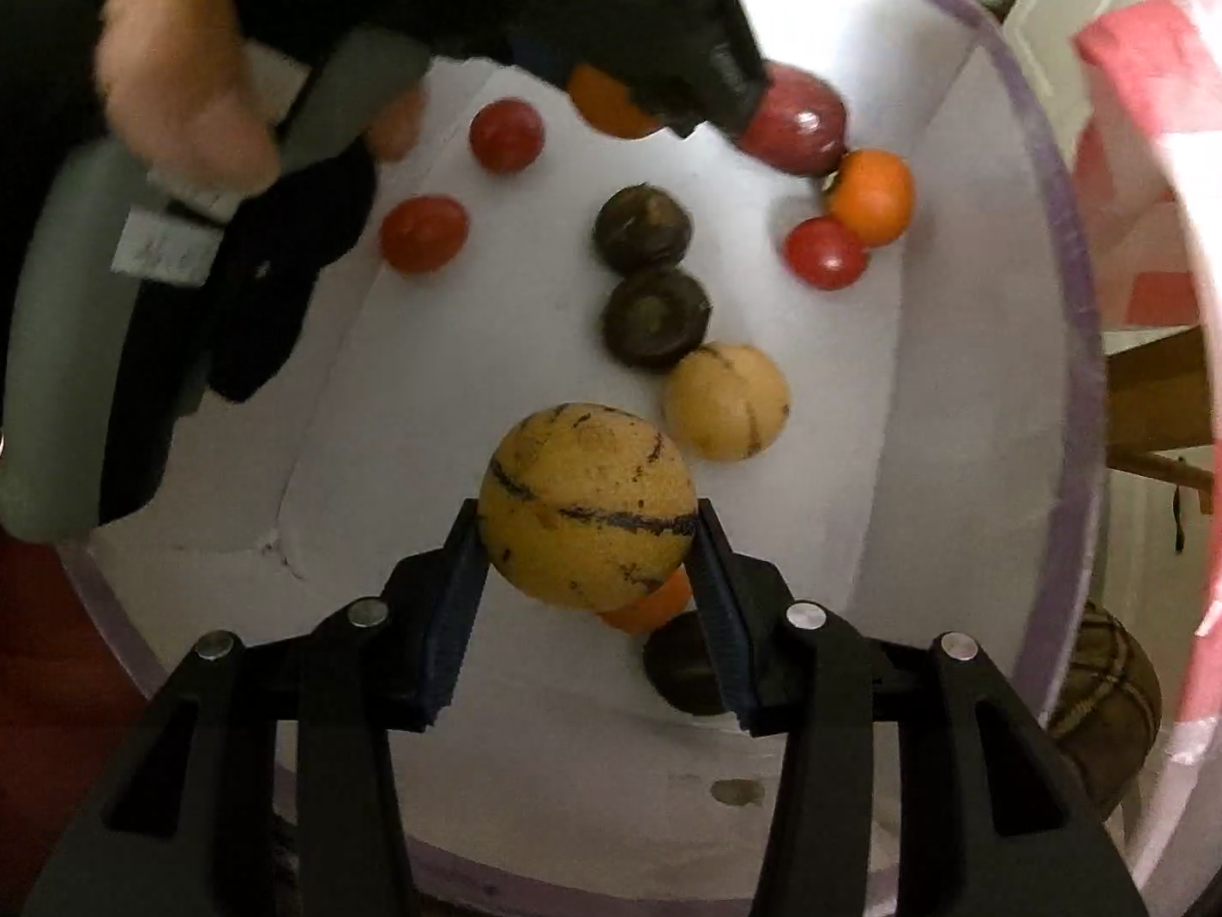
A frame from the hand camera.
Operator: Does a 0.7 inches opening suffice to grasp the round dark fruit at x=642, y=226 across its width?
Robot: no
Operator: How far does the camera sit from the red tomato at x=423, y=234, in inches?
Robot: 7.9
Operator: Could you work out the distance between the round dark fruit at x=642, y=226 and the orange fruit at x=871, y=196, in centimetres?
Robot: 9.6
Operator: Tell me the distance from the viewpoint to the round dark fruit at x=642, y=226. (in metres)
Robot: 0.188
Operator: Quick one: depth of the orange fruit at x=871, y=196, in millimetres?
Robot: 181
